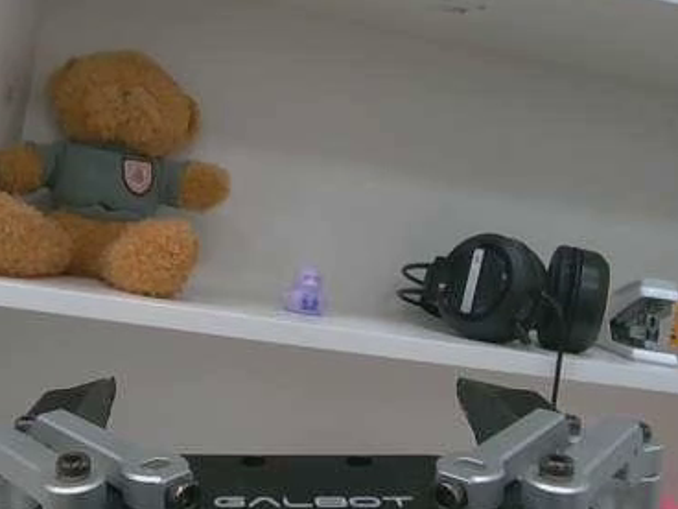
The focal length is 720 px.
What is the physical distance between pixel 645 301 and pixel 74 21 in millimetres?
655

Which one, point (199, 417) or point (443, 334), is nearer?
point (443, 334)

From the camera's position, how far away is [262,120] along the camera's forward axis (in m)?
0.805

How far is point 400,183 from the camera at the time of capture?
85.7 cm

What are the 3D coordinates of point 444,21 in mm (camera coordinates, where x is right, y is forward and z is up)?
(112, 787, 252)

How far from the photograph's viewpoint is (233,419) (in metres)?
0.811

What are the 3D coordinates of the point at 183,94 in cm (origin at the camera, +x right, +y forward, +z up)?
(-16.2, 72.8, 16.5)

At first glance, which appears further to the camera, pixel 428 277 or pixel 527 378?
pixel 527 378

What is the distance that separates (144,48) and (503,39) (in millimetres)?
399

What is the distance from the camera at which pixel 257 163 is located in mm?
806

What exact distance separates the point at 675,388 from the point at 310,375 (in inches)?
14.32

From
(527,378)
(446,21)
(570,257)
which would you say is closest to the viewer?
(570,257)

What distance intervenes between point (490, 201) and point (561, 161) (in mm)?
105

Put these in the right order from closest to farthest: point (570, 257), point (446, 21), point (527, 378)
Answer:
point (570, 257), point (446, 21), point (527, 378)

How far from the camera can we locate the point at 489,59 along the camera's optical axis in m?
0.878

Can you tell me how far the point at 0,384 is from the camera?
73.8 cm

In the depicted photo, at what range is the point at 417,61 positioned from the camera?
0.853 meters

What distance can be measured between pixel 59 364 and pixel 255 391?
0.218 meters

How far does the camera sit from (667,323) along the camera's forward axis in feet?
2.717

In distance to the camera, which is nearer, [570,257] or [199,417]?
[570,257]

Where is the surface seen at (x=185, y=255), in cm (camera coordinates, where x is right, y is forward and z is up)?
(-12.8, 58.8, -0.1)

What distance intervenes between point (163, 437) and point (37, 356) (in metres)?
0.164

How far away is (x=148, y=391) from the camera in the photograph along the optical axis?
0.782 meters
